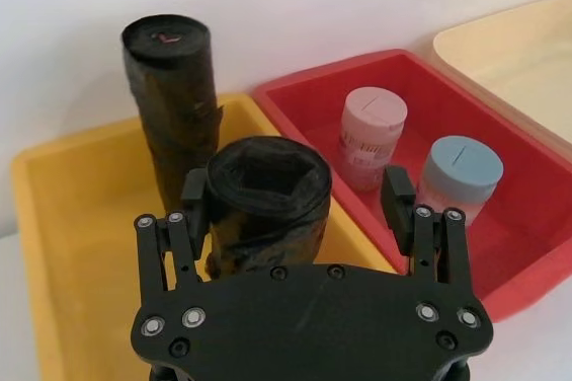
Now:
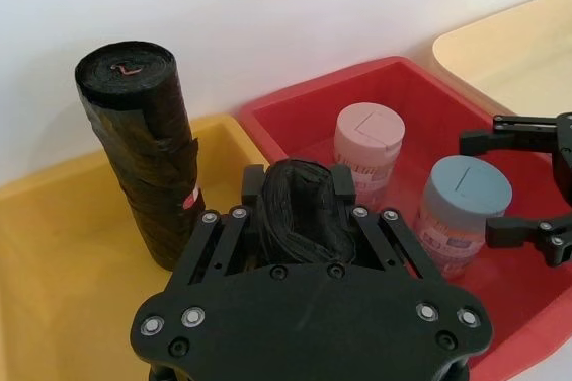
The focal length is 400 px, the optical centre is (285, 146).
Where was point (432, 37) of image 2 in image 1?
[433, 34]
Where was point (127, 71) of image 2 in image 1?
[167, 39]
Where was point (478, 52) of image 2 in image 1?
[475, 50]
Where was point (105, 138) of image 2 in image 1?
[144, 98]
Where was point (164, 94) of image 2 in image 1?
[199, 61]
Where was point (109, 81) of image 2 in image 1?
[152, 47]
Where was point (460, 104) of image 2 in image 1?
[457, 94]
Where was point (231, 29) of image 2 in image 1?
[252, 13]
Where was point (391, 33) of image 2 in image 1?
[395, 27]
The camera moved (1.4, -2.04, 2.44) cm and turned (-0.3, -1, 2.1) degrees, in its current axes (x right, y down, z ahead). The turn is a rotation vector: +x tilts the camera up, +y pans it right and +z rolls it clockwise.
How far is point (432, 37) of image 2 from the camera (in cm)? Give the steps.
Same point in image 1: (433, 34)
Lens distortion: small
Corrected for the turn = (433, 34) rotated by (0.3, 1, -2.1) degrees = (437, 25)
Shift in y = 25 - 37 = -12 px
Pixels from centre = 25 - 146 = -121 px
Depth = (focal length * move down - pixels from centre * move ahead) / shift = (400 * (-2.04) - (-121) * 2.44) / (-12) = (-816 - (-295.24)) / (-12) = -520.76 / (-12) = 43.4 cm
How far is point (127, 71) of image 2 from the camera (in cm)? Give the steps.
Same point in image 1: (167, 39)
Lens distortion: small
Corrected for the turn = (167, 39) rotated by (0.3, 1, -2.1) degrees = (171, 42)
Shift in x = 171 - 127 = 44 px
Pixels from centre = 171 - 285 = -114 px
Depth = (focal length * move right - pixels from centre * move ahead) / shift = (400 * 1.4 - (-114) * 2.44) / 44 = (560 - (-278.16)) / 44 = 838.16 / 44 = 19.0 cm
